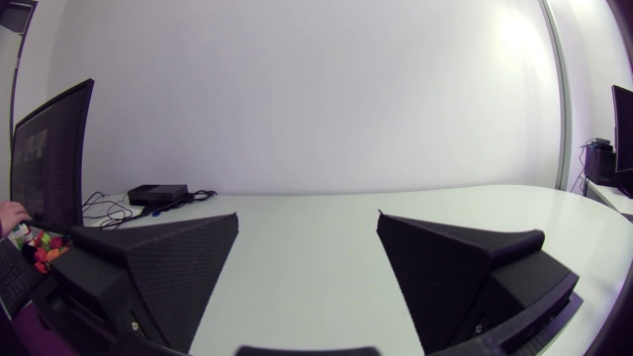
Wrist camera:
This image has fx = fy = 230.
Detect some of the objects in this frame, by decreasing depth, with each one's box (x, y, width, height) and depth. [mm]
- black cable: [100, 190, 117, 39], 790 mm
- black rectangular box: [128, 185, 60, 22], 650 mm

